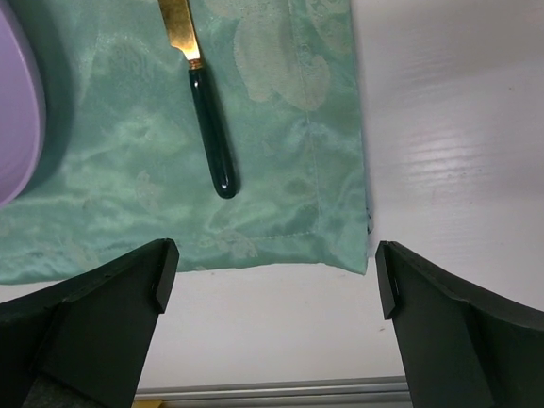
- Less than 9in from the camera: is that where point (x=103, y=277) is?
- yep
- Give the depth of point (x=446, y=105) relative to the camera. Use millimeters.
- 198mm
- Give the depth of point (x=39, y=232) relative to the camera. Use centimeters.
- 28.2cm
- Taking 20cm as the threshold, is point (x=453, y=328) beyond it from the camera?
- nope
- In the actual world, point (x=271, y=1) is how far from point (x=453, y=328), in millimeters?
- 171mm
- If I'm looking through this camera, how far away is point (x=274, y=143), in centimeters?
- 22.2cm
